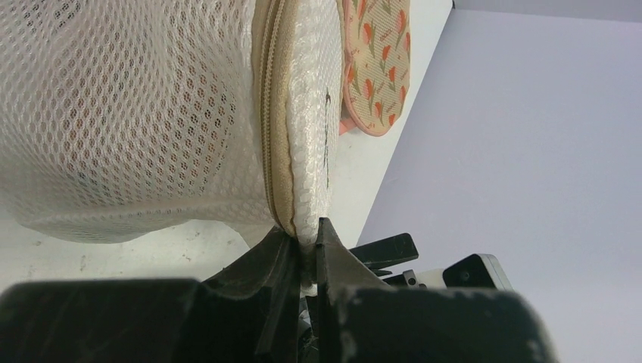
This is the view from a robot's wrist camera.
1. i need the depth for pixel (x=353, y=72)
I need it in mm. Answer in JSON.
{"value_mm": 437}
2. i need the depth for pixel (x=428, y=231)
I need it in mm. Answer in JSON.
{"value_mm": 754}
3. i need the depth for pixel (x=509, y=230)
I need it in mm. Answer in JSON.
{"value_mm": 680}
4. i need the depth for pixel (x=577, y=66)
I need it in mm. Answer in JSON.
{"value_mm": 669}
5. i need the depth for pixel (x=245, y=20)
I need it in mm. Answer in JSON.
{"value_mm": 107}
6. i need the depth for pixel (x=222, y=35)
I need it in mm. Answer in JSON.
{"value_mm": 115}
